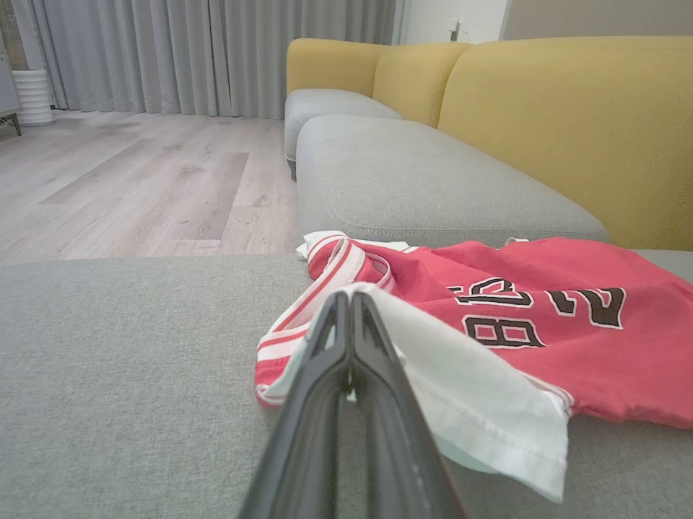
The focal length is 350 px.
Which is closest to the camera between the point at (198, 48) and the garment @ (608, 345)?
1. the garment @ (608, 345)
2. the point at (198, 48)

1

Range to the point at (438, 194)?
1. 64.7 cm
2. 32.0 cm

1

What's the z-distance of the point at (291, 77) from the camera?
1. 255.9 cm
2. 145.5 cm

1

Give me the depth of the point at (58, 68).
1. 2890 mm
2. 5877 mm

1

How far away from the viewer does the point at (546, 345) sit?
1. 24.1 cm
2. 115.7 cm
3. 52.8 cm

1

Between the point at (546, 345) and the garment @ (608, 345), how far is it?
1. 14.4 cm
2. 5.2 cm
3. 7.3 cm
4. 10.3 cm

2

